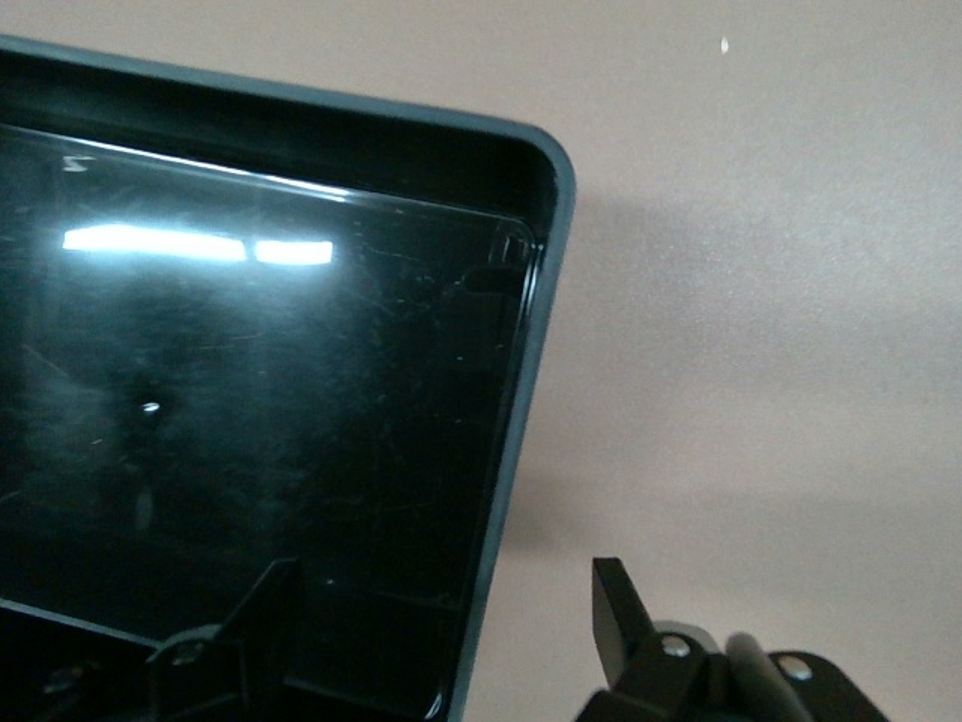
remaining end effector advance to the box located at column 256, row 421?
A. 8 cm B. 5 cm
-> A
Left or right of the claw is the box located at column 256, row 421?
A. right B. left
-> B
